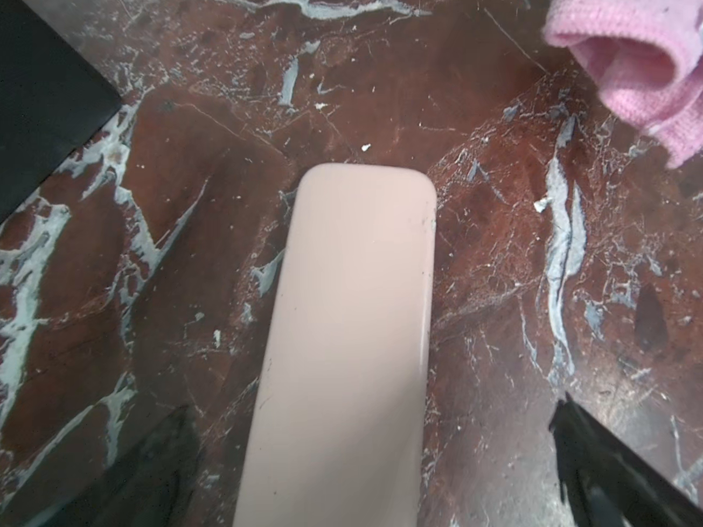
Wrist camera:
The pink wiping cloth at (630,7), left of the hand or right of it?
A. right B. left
A. right

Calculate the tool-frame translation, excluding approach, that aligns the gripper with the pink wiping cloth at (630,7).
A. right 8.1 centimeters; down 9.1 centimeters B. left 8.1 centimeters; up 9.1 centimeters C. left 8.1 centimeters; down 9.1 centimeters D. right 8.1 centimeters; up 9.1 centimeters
D. right 8.1 centimeters; up 9.1 centimeters

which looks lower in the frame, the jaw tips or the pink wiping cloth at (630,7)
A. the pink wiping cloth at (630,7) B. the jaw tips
B. the jaw tips

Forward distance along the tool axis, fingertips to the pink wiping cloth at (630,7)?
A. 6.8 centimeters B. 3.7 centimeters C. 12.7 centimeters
A. 6.8 centimeters

